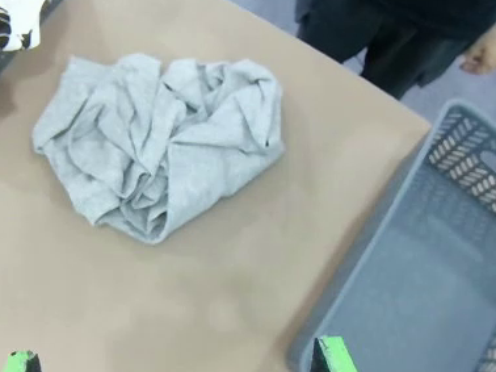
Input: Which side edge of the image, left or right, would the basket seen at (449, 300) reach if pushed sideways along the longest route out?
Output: Left
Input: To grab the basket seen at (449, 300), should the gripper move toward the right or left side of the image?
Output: Right
